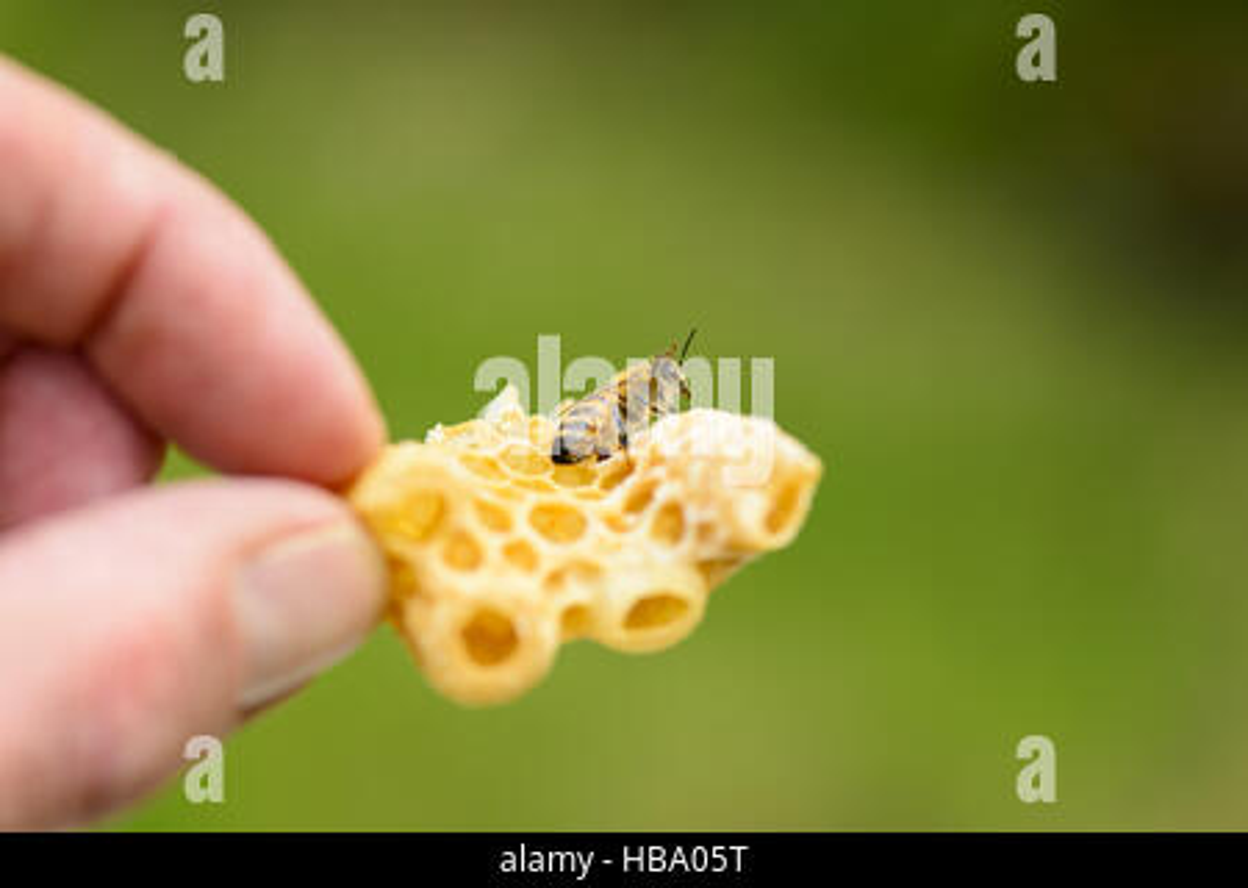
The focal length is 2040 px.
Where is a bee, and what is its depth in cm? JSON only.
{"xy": [619, 409], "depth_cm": 16.9}
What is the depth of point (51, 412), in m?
0.16
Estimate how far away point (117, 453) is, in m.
0.16
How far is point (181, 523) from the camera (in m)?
0.14
